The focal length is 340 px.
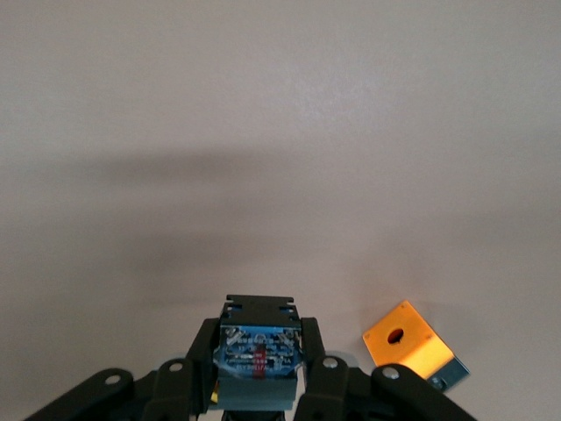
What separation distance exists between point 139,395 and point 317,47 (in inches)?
12.67

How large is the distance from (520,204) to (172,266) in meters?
0.40

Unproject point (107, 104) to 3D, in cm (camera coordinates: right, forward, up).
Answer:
(-17.4, 33.3, 10.6)

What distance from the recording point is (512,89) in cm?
34.8

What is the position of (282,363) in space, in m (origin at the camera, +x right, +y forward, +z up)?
(0.000, 0.140, -0.063)

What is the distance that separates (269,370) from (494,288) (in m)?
0.37

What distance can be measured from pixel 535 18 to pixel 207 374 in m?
0.43

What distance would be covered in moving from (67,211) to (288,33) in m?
0.29

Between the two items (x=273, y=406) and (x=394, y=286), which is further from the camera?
(x=394, y=286)

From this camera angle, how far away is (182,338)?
401 millimetres

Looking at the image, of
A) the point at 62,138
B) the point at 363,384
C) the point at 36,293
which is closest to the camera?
the point at 363,384

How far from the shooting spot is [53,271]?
1.225ft

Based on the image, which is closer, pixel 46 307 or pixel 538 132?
pixel 538 132

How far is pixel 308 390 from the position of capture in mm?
96

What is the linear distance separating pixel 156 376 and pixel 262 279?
0.28m

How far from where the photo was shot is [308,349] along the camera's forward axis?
5.09 inches

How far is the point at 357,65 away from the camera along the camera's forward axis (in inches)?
13.20

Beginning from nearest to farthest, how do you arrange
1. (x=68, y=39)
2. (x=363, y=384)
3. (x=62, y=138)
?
(x=363, y=384)
(x=68, y=39)
(x=62, y=138)

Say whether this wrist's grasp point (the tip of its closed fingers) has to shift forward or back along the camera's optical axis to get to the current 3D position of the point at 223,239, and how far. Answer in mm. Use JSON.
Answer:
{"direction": "forward", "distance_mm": 209}

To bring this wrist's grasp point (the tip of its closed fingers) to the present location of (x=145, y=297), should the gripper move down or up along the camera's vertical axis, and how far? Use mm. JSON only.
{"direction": "down", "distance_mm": 38}

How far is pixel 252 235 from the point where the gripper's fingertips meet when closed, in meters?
0.21

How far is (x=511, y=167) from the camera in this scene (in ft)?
1.21

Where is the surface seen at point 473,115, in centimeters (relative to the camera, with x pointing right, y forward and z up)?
(20.0, 35.2, 10.1)

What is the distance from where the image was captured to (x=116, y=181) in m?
0.35

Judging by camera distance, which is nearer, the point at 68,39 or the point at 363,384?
the point at 363,384

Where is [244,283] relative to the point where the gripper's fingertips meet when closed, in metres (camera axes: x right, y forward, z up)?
(-0.032, 0.224, -0.022)

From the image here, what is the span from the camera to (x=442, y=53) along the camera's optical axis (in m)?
0.34
